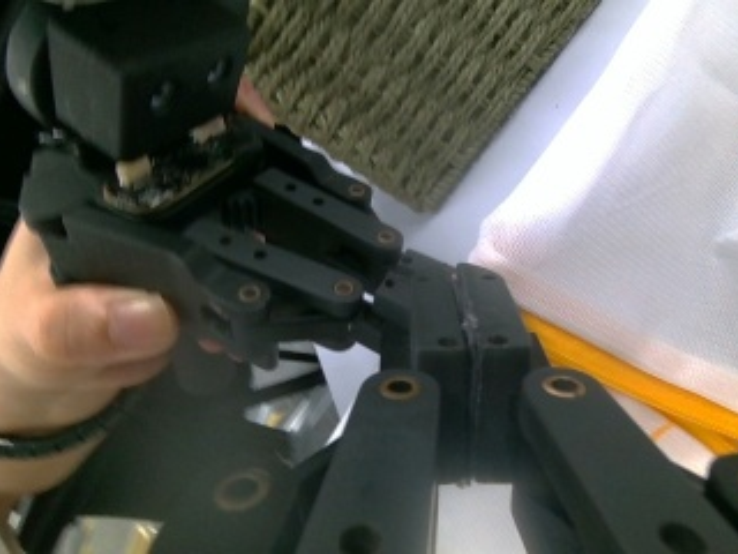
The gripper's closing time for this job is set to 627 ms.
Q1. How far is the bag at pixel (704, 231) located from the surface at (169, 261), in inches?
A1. 6.3

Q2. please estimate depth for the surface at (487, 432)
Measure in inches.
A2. 3.2

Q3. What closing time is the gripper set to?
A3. 627 ms

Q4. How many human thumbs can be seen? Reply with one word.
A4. One

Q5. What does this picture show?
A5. A hand holds a black mechanical gripper close to the jaws of another black gripper, above a white surface with a woven mat and white mesh fabric.

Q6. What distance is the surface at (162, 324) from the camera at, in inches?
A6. 6.5

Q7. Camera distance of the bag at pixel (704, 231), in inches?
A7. 5.5

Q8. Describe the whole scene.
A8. A person's hand on the left holds a black gripper with a small circuit board on it, and its tip is near the closed jaws of the gripper at the bottom of the view. Behind them is a white surface with a greenish-brown woven item at the top and white mesh fabric with an orange-yellow edge on the right. Some shiny clear plastic shows at the lower left.

